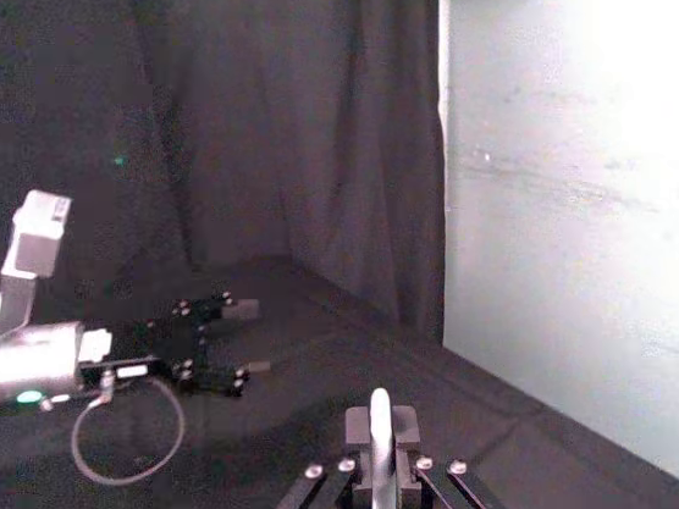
> So how far away from us is the surface at (109, 28) in this picture? A rough figure will do.
0.69 metres or so.
> Report the depth value at the pale wall at pixel (641, 94). A rough figure will do.
It's roughly 0.61 metres from the lens.
> what is distance of the surface at (44, 487) to the camera
A rough figure will do.
Maybe 0.43 metres.
> Check whether the surface at (432, 343) lies at a greater depth than the surface at (618, 422).
No.
> What's the camera depth reading for the surface at (247, 433)? A rough figure will do.
Estimated at 0.48 metres.
